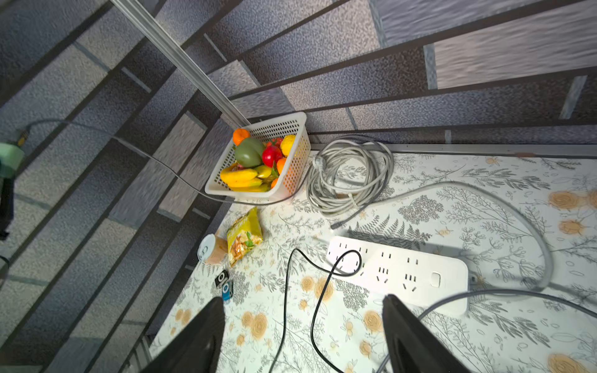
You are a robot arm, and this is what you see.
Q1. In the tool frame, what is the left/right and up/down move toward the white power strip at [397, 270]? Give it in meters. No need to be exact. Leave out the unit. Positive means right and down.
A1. [0.16, 0.18]

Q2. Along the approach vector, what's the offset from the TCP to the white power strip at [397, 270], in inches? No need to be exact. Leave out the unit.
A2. 7

